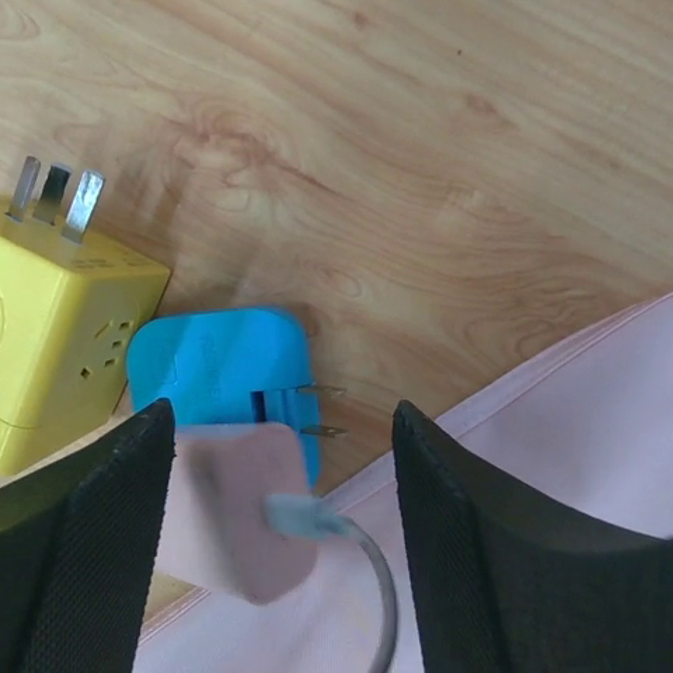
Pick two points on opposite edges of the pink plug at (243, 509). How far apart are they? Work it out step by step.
Real size ≈ 4.1 cm
Opposite edges: (230, 594), (258, 424)
Size in pixels = √((258 − 230)² + (594 − 424)²) = 172 px
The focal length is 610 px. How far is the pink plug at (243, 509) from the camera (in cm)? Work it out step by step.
Depth = focal length × real size / size in pixels = 610 × 4.1 / 172 = 14.5 cm
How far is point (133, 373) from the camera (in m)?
0.188
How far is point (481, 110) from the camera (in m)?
0.179
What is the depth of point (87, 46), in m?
0.196
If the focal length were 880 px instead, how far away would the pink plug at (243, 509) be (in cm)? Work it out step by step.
Depth = focal length × real size / size in pixels = 880 × 4.1 / 172 = 21.0 cm
